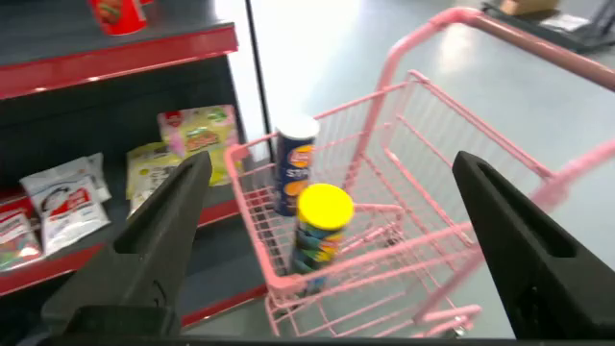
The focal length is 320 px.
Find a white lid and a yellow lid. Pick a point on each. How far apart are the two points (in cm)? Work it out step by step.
White lid: at (298, 128), depth ≈ 50.6 cm
Yellow lid: at (325, 206), depth ≈ 38.3 cm
Gap in the image plane ≈ 11.8 cm
Depth gap = 50.6 − 38.3 = 12.3 cm
Total distance = √(gap in the image plane² + depth gap²) = √(11.8² + 12.3²) = 17.0 cm
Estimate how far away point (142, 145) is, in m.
0.91
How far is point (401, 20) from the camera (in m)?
2.79
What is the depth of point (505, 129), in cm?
173.4
